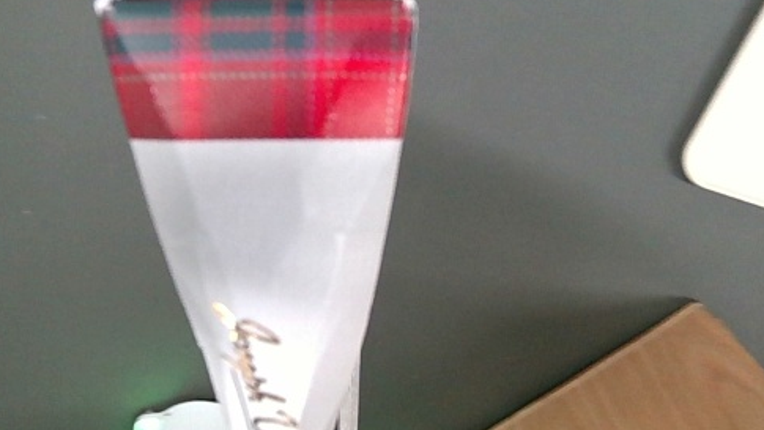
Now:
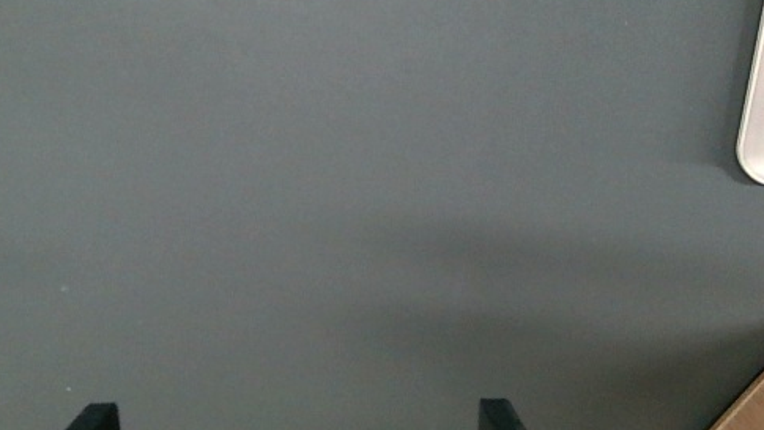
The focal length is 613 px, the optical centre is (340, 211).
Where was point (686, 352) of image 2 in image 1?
[584, 306]
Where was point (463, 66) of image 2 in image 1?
[476, 7]
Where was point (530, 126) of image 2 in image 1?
[518, 79]
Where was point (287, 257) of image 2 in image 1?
hidden
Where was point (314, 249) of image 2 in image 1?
hidden
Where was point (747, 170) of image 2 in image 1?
[684, 168]
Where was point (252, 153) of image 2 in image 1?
hidden
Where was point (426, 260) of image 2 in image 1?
hidden
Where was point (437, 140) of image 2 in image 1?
[432, 69]
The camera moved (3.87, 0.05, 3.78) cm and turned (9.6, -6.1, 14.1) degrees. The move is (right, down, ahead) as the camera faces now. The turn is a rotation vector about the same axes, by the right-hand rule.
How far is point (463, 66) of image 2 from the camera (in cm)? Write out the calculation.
Same point in image 1: (476, 7)
Lens distortion: small
Corrected for the turn = (476, 7) rotated by (-9.6, 6.1, -14.1) degrees = (497, 78)
Shift in x = 497 − 463 = 34 px
Pixels from centre = 497 − 340 = 157 px
Depth = (focal length × move right − pixels from centre × move ahead) ÷ shift = (613 × 3.87 − 157 × 3.78) ÷ 34 = (2372.31 − 593.46) ÷ 34 = 1778.85 ÷ 34 = 52.3 cm
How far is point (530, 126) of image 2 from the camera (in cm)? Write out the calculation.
Same point in image 1: (518, 79)
Lens distortion: small
Corrected for the turn = (518, 79) rotated by (-9.6, 6.1, -14.1) degrees = (559, 133)
Shift in x = 559 − 530 = 29 px
Pixels from centre = 559 − 340 = 219 px
Depth = (focal length × move right − pixels from centre × move ahead) ÷ shift = (613 × 3.87 − 219 × 3.78) ÷ 29 = (2372.31 − 827.82) ÷ 29 = 1544.49 ÷ 29 = 53.3 cm
